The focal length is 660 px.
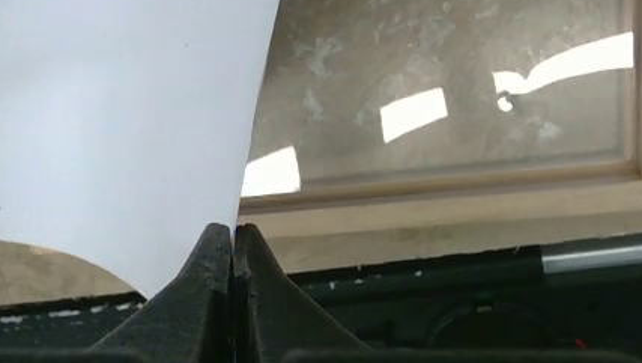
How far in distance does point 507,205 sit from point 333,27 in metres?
0.116

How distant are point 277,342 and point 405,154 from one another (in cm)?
25.2

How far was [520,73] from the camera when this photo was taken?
0.301 m

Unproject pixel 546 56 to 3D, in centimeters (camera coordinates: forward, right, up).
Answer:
(29.6, 9.6, 5.4)

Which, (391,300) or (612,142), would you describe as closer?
(612,142)

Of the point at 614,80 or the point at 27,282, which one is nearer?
the point at 614,80

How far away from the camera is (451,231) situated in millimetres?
344

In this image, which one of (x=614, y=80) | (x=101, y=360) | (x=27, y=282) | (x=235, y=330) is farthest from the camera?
(x=27, y=282)

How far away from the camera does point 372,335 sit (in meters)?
0.369

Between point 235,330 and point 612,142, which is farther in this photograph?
point 612,142

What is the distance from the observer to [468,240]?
0.345 metres

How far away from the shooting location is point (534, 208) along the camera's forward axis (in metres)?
0.317

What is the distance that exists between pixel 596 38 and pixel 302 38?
125 mm

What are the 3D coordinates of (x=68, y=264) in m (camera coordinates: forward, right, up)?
(0.395, -0.159, -0.052)

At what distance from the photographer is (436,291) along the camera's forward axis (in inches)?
14.13

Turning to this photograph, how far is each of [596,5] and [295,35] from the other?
0.418 ft

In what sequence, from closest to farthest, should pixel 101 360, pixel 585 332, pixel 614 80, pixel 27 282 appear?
pixel 101 360 < pixel 614 80 < pixel 585 332 < pixel 27 282

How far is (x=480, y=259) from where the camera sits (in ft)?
1.146

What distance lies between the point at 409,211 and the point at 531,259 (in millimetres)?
69

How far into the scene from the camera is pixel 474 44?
0.298 metres

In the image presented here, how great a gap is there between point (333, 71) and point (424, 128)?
51 millimetres

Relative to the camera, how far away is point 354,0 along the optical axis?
29.5 cm

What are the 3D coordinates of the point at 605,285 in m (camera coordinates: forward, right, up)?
(0.340, 0.138, -0.051)
